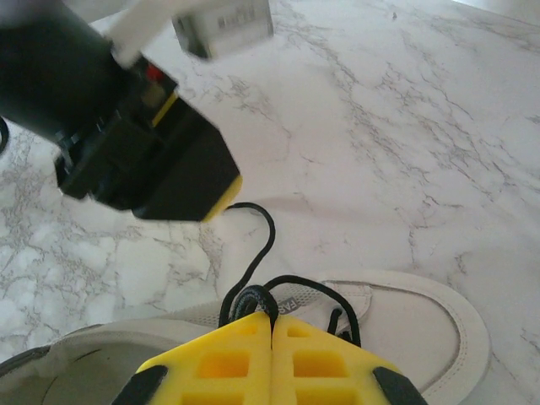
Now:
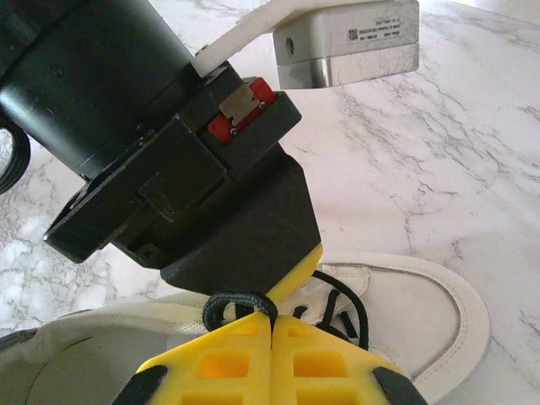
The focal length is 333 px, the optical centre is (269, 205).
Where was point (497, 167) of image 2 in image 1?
[503, 180]
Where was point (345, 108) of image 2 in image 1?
[351, 116]
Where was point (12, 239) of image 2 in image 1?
[24, 246]
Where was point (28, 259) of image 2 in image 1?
[40, 266]
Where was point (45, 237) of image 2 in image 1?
moved
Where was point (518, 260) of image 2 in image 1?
[521, 276]
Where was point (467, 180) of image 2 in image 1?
[473, 193]
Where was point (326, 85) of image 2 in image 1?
moved
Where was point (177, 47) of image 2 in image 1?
moved
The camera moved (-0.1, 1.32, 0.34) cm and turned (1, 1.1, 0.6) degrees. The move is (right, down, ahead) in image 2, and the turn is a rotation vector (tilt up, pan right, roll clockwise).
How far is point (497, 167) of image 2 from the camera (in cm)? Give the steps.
Match in image 1: (503, 180)
Lens distortion: small
Without the rotation = (503, 180) rotated by (-1, -1.1, -0.6) degrees = (493, 184)
Disparity in y = 184 − 167 = 17 px
Pixels from centre = 184 − 205 = -21 px
Depth = (focal length × move down − pixels from centre × move ahead) / disparity = (333 × 1.32 − (-21) × 0.34) / 17 = (439.56 − (-7.14)) / 17 = 446.7 / 17 = 26.3 cm
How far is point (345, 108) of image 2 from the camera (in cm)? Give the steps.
Match in image 1: (351, 116)
Lens distortion: small
Without the rotation = (351, 116) rotated by (-1, -1.1, -0.6) degrees = (343, 122)
Disparity in y = 122 − 108 = 14 px
Pixels from centre = 122 − 205 = -83 px
Depth = (focal length × move down − pixels from centre × move ahead) / disparity = (333 × 1.32 − (-83) × 0.34) / 14 = (439.56 − (-28.22)) / 14 = 467.78 / 14 = 33.4 cm
